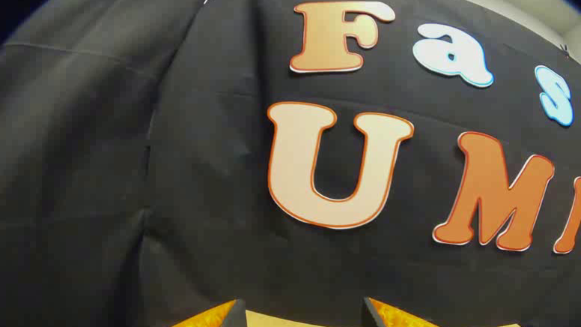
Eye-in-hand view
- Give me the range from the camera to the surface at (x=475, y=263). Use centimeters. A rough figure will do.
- 43 cm.
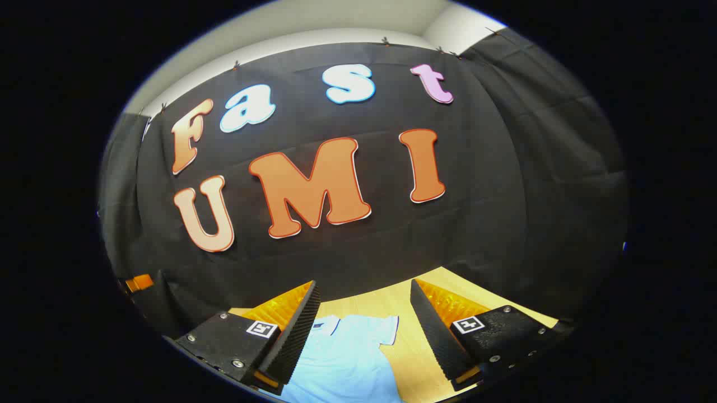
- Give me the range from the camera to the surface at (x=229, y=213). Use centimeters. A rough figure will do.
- 50 cm.
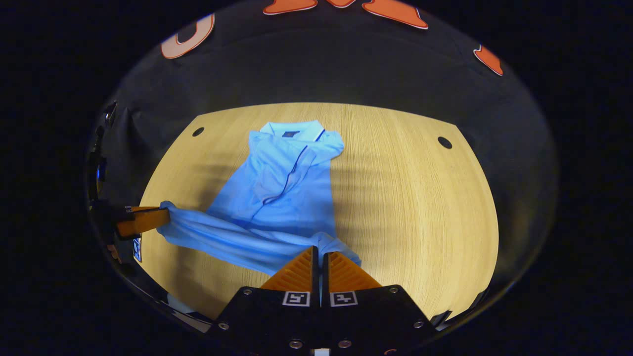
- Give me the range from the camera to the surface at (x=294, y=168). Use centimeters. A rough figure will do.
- 30 cm.
